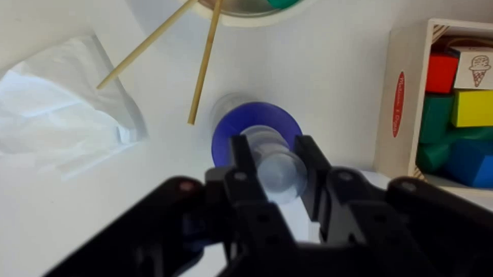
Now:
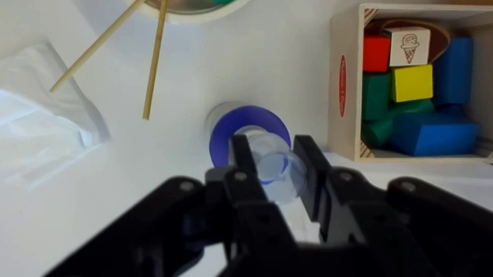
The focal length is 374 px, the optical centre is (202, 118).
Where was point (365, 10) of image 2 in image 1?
[435, 26]
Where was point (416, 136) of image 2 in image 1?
[477, 166]
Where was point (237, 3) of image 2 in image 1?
[295, 8]
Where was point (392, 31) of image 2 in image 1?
[460, 50]
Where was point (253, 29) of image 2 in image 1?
[306, 36]
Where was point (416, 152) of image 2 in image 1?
[474, 183]
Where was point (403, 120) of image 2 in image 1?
[462, 147]
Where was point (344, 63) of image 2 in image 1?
[402, 80]
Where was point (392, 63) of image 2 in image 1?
[457, 85]
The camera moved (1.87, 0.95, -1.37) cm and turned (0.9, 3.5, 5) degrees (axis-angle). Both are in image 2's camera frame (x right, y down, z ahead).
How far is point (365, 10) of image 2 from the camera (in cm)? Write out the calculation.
Same point in image 1: (435, 26)
Lens distortion: small
Without the rotation = (435, 26) rotated by (-0.9, -3.5, -5) degrees = (395, 17)
Parallax in x = 395 - 365 = 30 px
Pixels from centre = 395 - 202 = 193 px
Depth = (focal length * move right - pixels from centre * move ahead) / parallax = (374 * 1.87 - 193 * (-1.37)) / 30 = (699.38 - (-264.41)) / 30 = 963.79 / 30 = 32.1 cm
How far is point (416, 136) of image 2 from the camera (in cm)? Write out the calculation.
Same point in image 1: (477, 166)
Lens distortion: small
Without the rotation = (477, 166) rotated by (-0.9, -3.5, -5) degrees = (447, 148)
Parallax in x = 447 - 416 = 31 px
Pixels from centre = 447 - 202 = 245 px
Depth = (focal length * move right - pixels from centre * move ahead) / parallax = (374 * 1.87 - 245 * (-1.37)) / 31 = (699.38 - (-335.65)) / 31 = 1035.03 / 31 = 33.4 cm
